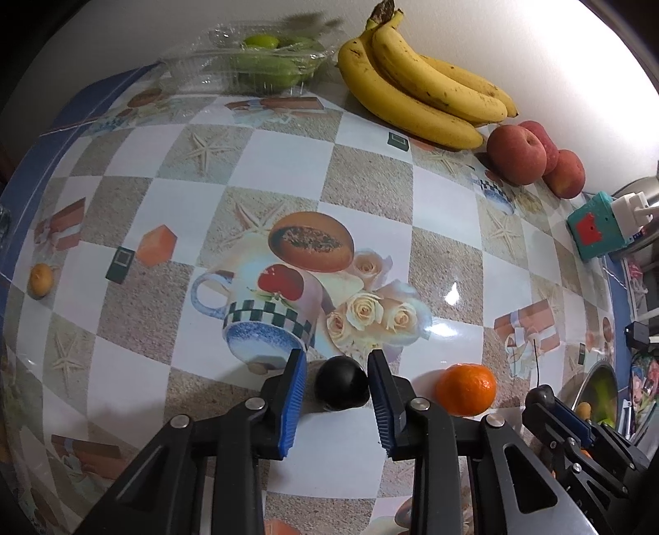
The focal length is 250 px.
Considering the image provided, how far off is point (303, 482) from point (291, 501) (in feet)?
0.055

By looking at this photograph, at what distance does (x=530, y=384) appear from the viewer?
15.8cm

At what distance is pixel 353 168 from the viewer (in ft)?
0.577

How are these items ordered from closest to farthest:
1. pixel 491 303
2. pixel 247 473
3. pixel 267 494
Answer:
1. pixel 247 473
2. pixel 267 494
3. pixel 491 303

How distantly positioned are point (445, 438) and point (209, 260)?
0.148 metres

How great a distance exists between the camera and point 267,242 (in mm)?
150

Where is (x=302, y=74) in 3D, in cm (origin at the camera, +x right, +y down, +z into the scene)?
(-3.1, -20.7, 17.7)

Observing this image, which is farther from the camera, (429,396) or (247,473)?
(429,396)

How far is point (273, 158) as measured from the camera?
167 millimetres

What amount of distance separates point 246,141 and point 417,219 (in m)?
0.146

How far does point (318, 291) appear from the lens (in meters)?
0.147

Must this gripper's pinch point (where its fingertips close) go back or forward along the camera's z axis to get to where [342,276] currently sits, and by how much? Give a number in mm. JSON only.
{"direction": "forward", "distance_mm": 22}

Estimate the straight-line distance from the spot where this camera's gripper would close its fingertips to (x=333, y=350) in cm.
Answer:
1.0

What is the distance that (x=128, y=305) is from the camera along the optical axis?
4.80 inches

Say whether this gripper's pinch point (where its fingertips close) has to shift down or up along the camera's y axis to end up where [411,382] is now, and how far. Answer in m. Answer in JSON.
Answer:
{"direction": "down", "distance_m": 0.022}

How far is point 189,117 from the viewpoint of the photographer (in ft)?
0.547

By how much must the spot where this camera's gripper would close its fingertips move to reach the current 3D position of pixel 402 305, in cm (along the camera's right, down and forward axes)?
(4.3, -2.5, 2.4)

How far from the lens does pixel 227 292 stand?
137 millimetres

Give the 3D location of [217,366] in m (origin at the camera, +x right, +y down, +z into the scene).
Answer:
(-0.065, 0.043, 0.125)

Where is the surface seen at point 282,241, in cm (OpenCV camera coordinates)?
(-3.1, -3.0, 15.2)

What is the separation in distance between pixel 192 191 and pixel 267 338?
4.58 inches

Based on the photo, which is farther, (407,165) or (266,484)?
(407,165)

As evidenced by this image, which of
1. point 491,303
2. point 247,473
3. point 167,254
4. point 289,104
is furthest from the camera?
point 289,104

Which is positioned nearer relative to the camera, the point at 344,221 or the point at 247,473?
the point at 247,473

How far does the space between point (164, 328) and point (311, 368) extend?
91 millimetres

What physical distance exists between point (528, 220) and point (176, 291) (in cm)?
32.5

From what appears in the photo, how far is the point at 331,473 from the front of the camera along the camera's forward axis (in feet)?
0.389
